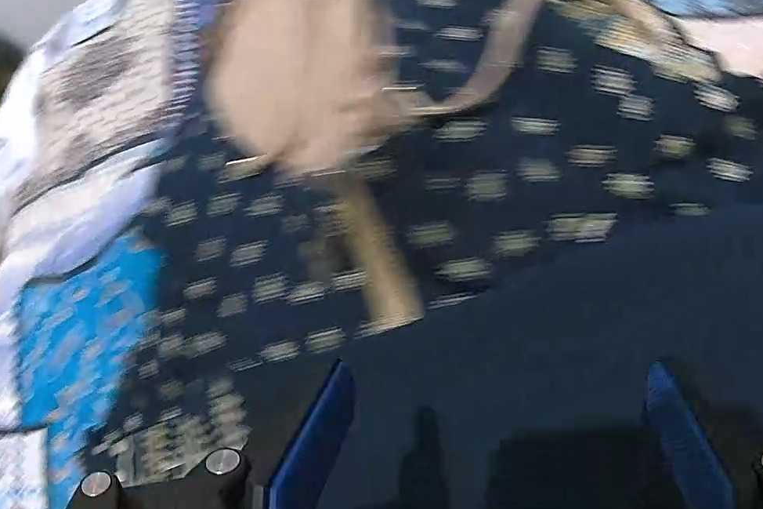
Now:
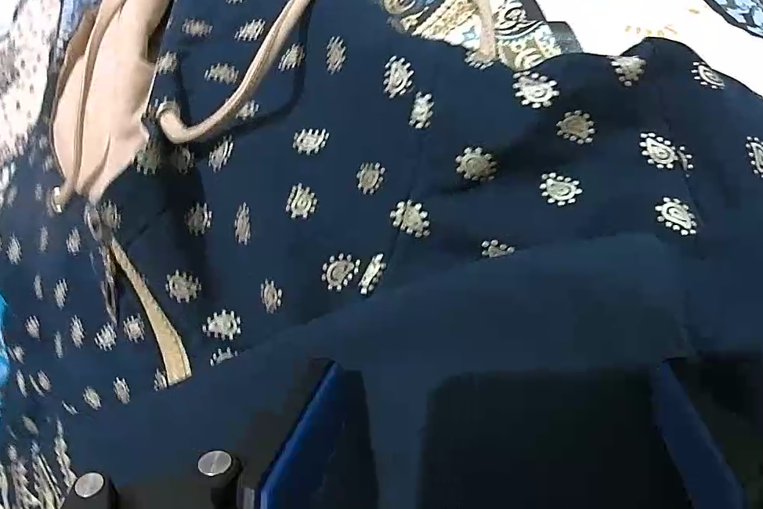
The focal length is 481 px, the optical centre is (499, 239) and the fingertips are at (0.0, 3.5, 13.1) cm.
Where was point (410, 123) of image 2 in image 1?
[623, 116]
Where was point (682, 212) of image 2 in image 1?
out of view
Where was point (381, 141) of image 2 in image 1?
[592, 128]
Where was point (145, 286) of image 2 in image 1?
[377, 239]
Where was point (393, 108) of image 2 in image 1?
[600, 103]
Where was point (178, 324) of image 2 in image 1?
[415, 271]
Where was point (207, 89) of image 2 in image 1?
[431, 77]
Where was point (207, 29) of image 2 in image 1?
[419, 27]
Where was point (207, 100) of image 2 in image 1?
[435, 86]
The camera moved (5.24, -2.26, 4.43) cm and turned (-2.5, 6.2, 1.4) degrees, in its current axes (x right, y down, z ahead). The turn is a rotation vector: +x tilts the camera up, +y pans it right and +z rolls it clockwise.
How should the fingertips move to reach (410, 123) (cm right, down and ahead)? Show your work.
Match in image 1: (623, 116)
Lens distortion: small
With the camera's turn undone = (623, 116) rotated by (2.5, -6.2, -1.4) degrees = (567, 94)
Shift in x = 567 - 410 = 157 px
Pixels from centre = 567 - 499 = 68 px
Depth = (focal length * move right - pixels from centre * move ahead) / shift = (481 * 5.24 - 68 * 4.43) / 157 = (2520.44 - 301.24) / 157 = 2219.2 / 157 = 14.1 cm
Right of the camera = (x - centre x) * depth / focal length = (410 - 499) * 14.1 / 481 = -2.6 cm
Down from the camera = (y - centre y) * depth / focal length = (123 - 239) * 14.1 / 481 = -3.4 cm
Offset = (right, down, depth) - fingertips = (-2.6, -3.4, 14.1) - (0.0, 3.5, 13.1) = (-2.6, -6.9, 1.0) cm
Between the fingers? no
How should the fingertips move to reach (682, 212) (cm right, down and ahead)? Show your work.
Match in image 1: out of view, so can't triangulate
Estimated depth ~ 12.6 cm
Right of the camera ~ 5.1 cm
Down from the camera ~ -0.7 cm
Offset = (right, down, depth) - fingertips = (5.1, -0.7, 12.6) - (0.0, 3.5, 13.1) = (5.1, -4.2, -0.5) cm
Between the fingers? no
